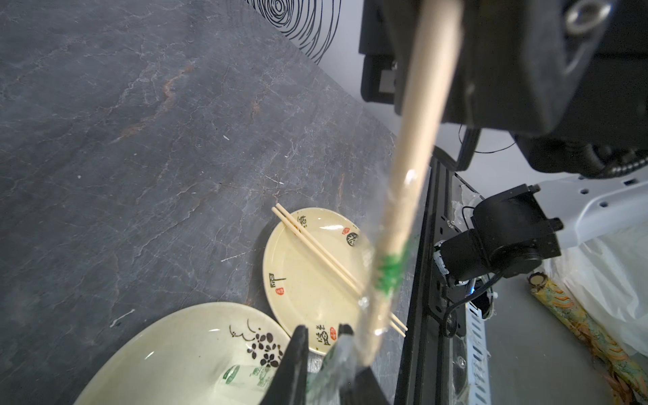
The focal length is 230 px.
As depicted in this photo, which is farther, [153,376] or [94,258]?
[94,258]

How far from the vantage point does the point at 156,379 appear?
0.155 metres

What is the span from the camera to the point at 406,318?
0.291 meters

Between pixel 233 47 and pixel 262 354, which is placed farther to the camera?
pixel 233 47

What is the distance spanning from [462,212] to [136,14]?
65.5 centimetres

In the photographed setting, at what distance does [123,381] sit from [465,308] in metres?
0.405

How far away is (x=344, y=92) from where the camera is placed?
0.519 metres

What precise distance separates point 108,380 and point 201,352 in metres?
0.053

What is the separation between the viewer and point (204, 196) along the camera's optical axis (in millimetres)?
242

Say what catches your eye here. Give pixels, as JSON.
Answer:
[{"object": "clear packaging", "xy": [388, 270]}]

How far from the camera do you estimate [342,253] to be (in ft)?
0.944

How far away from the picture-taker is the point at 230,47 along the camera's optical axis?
396 mm

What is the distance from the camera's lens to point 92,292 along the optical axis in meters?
0.166

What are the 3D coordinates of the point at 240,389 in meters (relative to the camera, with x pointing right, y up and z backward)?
(-0.063, -0.135, -0.176)

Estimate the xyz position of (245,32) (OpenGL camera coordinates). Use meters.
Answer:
(-0.149, 0.315, -0.441)

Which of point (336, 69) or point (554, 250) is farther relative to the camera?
point (336, 69)

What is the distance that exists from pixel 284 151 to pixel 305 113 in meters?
0.110

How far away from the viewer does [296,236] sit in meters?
0.262
